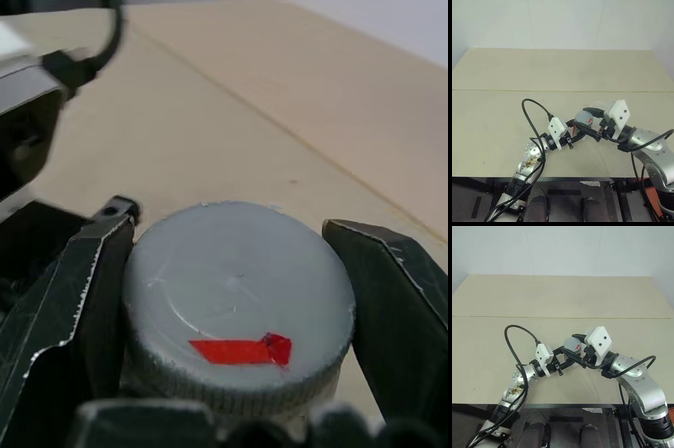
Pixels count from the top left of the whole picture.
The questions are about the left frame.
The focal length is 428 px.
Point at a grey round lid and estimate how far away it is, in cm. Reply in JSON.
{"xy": [234, 290], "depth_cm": 8.1}
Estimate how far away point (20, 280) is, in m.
0.135
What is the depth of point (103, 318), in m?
0.071
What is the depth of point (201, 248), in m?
0.089
